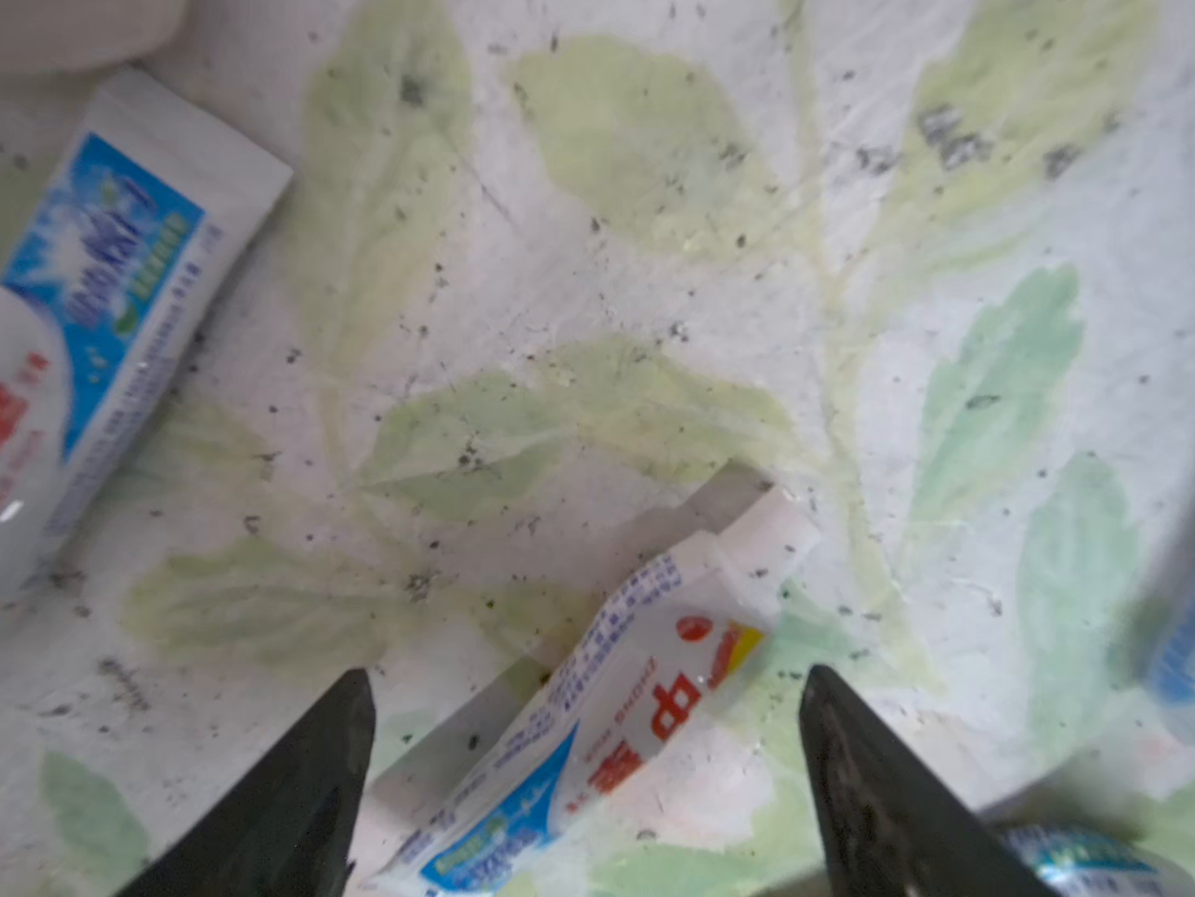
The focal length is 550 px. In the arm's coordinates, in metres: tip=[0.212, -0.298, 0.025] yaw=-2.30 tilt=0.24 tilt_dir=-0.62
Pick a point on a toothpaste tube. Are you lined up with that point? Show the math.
Toothpaste tube: at (642, 681)
Spot straight below the gripper: (594, 695)
Offset right in the picture: about 0.008 m
Offset up in the picture: about 0.003 m
Picture right, in the arm's axes = (cos(yaw), sin(yaw)) = (cos(-2.30), sin(-2.30)) = (-0.666, -0.746)
Picture up, in the arm's axes = (-sin(yaw), cos(yaw)) = (0.746, -0.666)
Move = offset right * picture right + offset up * picture up = 0.008 * (-0.666, -0.746) + 0.003 * (0.746, -0.666) = (-0.003, -0.008) m
Goal = tip + move = (0.212, -0.298) + (-0.003, -0.008) = (0.209, -0.306) m
Length of the move = sqrt((-0.003)^2 + (-0.008)^2) = 0.009 m
Lined up (within 0.02 m)? 0.009 < 0.02, so yes
